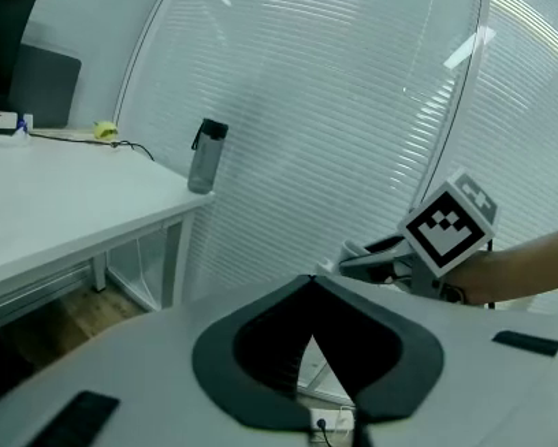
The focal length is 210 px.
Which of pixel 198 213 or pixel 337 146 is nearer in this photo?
pixel 337 146

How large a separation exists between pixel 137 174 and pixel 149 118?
319 mm

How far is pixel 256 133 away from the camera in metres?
0.58

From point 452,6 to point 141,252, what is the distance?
5.002ft

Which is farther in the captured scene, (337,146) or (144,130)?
(144,130)

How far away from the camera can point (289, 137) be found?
0.56 m

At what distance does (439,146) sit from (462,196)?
1.426 ft

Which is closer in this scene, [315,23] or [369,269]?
[369,269]

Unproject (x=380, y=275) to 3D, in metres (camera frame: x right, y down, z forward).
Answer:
(0.125, 0.070, 0.242)

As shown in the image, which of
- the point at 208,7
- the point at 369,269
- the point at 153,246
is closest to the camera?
the point at 369,269

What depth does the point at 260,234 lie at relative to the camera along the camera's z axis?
0.69m

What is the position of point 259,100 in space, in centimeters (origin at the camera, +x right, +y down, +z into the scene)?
(-7.1, -36.3, 54.7)

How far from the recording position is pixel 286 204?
2.057ft

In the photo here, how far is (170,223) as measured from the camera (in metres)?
0.53

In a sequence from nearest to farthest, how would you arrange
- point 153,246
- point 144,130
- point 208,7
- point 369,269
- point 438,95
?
point 369,269, point 438,95, point 208,7, point 144,130, point 153,246

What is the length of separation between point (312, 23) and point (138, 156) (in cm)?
72.9

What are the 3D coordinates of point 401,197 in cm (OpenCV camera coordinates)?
(33.9, -6.2, 50.6)

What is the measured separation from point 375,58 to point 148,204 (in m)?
0.69

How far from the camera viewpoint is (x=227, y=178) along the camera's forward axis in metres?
0.67

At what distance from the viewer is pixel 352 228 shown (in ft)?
1.91

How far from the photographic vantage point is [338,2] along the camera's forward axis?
362 millimetres

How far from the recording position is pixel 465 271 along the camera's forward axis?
17.2cm

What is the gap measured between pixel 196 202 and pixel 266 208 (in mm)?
208
